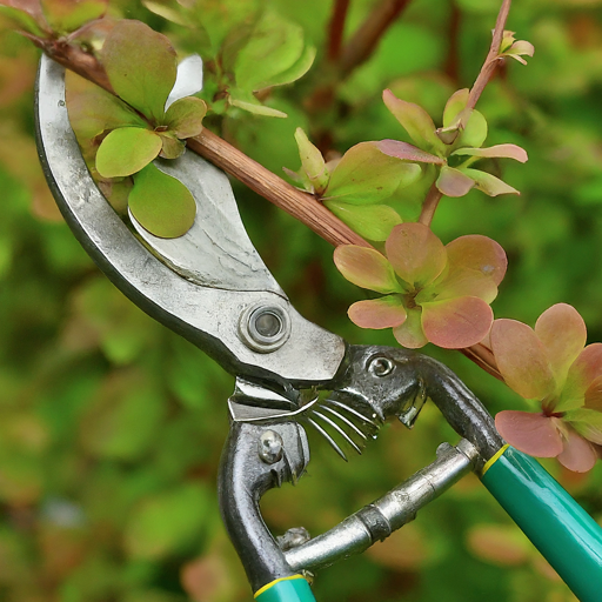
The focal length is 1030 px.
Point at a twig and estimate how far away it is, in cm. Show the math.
Location: (255, 179)
Edges: (40, 45), (499, 373)
Size in the image = √((499 − 40)² + (373 − 45)²) = 564 px
Actual size ≈ 10.9 cm
Distance = focal length × actual size ÷ size in the image = 1030 × 10.9 ÷ 564 = 19.9 cm
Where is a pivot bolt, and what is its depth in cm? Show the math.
Location: (265, 327)
Edges: (239, 328), (289, 327)
Size in the image = √((289 − 239)² + (328 − 327)²) = 50 px
Actual size ≈ 1.0 cm
Distance = focal length × actual size ÷ size in the image = 1030 × 1.0 ÷ 50 = 20.6 cm
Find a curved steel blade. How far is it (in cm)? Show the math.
Location: (187, 275)
Edges: (37, 127), (323, 381)
Size in the image = √((323 − 37)² + (381 − 127)²) = 383 px
Actual size ≈ 7.9 cm
Distance = focal length × actual size ÷ size in the image = 1030 × 7.9 ÷ 383 = 21.2 cm
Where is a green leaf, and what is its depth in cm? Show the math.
Location: (140, 66)
Edges: (122, 20), (160, 120)
Size in the image = √((160 − 122)² + (120 − 20)²) = 107 px
Actual size ≈ 1.9 cm
Distance = focal length × actual size ÷ size in the image = 1030 × 1.9 ÷ 107 = 18.3 cm
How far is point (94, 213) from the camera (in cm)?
20.9
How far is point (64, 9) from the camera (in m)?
0.20
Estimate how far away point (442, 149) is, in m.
0.19
